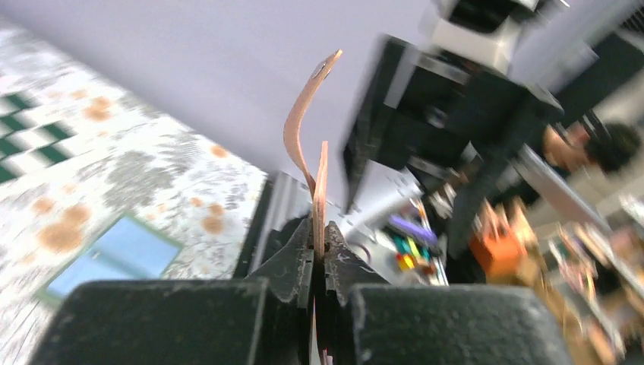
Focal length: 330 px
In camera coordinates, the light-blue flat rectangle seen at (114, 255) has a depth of 442 mm.
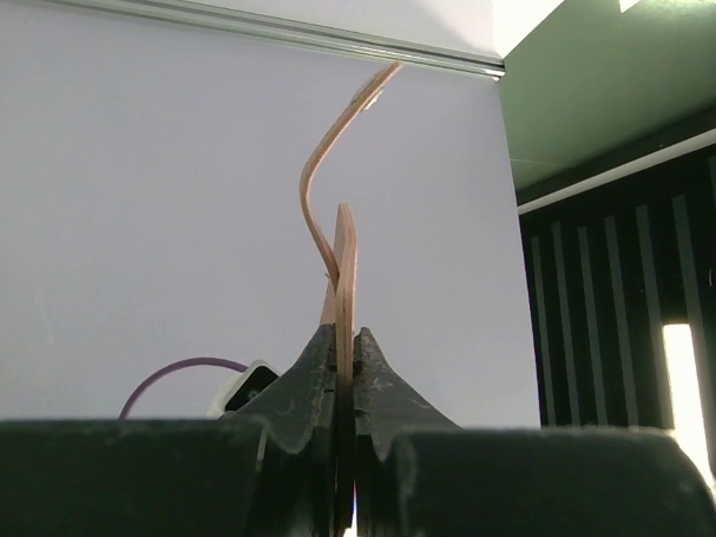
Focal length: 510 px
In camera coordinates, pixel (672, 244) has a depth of 2661 mm.
